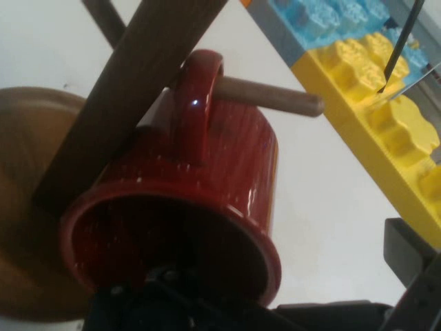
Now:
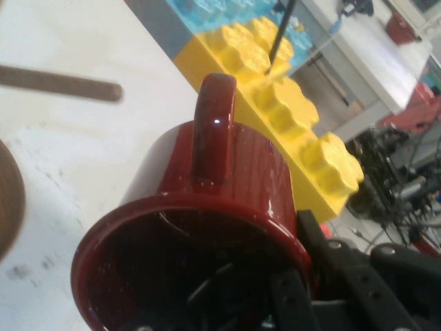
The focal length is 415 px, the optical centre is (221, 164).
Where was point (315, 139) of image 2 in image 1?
[434, 166]
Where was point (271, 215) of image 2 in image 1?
moved
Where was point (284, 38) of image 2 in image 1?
[400, 55]
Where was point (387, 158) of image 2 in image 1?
out of view
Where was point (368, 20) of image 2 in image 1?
out of view
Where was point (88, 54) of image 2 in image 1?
hidden
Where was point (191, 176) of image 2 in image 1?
moved
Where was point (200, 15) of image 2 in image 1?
[313, 31]
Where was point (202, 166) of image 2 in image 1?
moved
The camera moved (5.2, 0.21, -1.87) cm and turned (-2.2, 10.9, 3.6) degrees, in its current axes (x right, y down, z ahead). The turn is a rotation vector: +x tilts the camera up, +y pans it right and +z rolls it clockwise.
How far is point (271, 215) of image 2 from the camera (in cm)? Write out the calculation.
Match in image 1: it moved, so can't triangulate
Estimated depth ≈ 13.1 cm
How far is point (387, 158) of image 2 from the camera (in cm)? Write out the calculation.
Match in image 1: out of view, so can't triangulate
Estimated depth ≈ 272.0 cm
